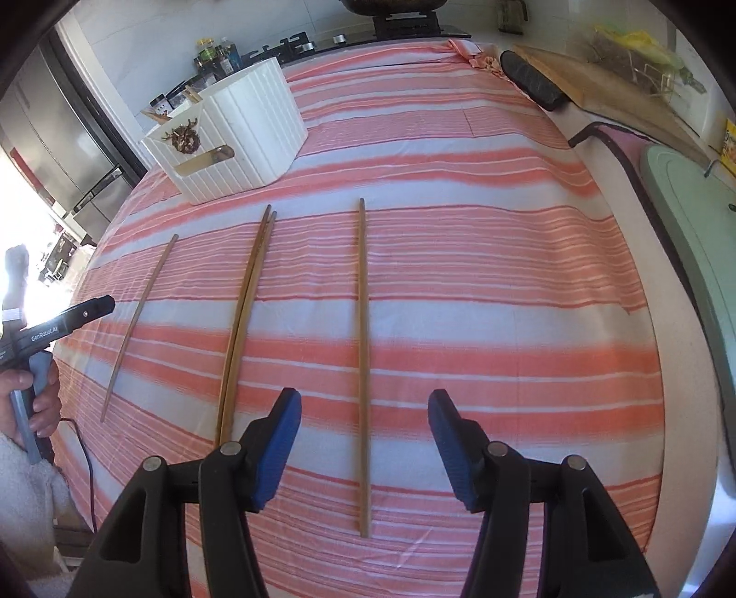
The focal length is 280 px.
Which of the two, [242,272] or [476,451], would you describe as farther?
[242,272]

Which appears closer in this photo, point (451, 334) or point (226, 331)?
point (451, 334)

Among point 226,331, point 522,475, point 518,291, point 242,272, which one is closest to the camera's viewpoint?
point 522,475

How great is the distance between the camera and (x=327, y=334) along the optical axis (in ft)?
0.563

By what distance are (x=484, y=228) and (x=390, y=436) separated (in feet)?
0.485

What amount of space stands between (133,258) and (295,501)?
379 millimetres

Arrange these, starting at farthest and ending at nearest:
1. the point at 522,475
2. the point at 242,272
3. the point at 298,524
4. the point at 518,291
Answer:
the point at 242,272, the point at 518,291, the point at 298,524, the point at 522,475

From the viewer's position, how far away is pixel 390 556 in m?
0.104

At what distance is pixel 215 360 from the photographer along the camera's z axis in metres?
0.183

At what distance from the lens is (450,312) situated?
0.159m

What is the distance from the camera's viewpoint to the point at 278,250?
0.217 m

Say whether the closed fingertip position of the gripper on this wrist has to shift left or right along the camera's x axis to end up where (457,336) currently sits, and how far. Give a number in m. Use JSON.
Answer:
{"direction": "right", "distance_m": 0.051}

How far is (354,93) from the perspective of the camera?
0.349m

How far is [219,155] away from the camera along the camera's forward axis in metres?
0.228

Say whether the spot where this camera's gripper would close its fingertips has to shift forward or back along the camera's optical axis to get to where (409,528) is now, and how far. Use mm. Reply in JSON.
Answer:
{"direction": "back", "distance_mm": 19}

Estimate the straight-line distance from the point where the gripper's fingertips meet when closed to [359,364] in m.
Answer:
0.031

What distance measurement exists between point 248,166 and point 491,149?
0.240 metres

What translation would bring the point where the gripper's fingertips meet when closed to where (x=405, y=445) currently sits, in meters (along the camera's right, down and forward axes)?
(0.020, 0.028, 0.003)

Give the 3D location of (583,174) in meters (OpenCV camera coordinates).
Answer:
(0.202, -0.132, 0.174)

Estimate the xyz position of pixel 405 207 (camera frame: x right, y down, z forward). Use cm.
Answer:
(3.3, -8.4, 20.3)

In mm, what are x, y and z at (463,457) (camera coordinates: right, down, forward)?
(30, 41, 73)

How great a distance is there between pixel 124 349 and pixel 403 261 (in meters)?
0.288

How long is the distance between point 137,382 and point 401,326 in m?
0.238

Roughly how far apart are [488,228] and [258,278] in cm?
17.4

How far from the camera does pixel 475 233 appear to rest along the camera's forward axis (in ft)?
0.583

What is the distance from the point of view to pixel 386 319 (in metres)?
0.166

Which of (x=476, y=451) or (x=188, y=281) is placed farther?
(x=188, y=281)
